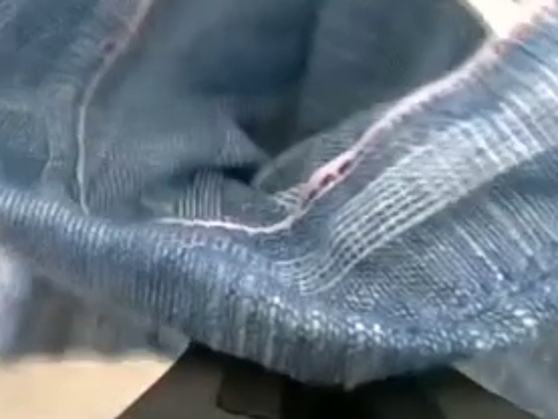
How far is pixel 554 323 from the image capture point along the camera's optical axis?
79 mm

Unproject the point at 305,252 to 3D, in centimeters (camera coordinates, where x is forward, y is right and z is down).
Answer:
(7.8, 0.3, 0.5)

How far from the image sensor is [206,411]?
0.198 ft

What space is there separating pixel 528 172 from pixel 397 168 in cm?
1.5

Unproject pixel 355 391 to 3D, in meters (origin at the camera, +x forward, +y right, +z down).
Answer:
(0.072, 0.008, 0.020)

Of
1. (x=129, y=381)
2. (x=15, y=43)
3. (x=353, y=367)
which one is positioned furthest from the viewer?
(x=129, y=381)

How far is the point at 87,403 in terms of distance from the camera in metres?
1.525

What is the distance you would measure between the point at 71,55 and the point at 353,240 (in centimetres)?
5.6

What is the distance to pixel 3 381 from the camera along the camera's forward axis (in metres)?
1.669

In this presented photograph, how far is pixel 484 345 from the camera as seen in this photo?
0.249 ft

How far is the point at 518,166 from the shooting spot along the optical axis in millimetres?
78

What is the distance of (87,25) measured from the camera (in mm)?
102

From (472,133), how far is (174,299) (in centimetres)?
4.0

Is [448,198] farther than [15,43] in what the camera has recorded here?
No

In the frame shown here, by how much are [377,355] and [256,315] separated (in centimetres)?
1.4

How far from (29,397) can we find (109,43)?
1.674m

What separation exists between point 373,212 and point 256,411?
0.092 feet

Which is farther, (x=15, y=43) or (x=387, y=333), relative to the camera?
(x=15, y=43)

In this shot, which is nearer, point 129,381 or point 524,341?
point 524,341

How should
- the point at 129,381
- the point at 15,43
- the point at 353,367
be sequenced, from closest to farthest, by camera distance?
the point at 353,367, the point at 15,43, the point at 129,381

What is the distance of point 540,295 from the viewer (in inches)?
3.09

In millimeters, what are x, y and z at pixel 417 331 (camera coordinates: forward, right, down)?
(74, 15, 13)

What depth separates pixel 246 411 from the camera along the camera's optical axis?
0.061 meters
